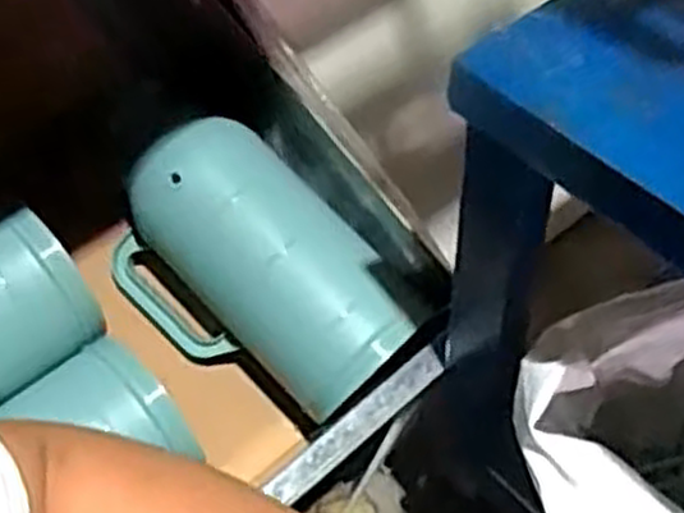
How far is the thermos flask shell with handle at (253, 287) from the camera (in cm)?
96.9
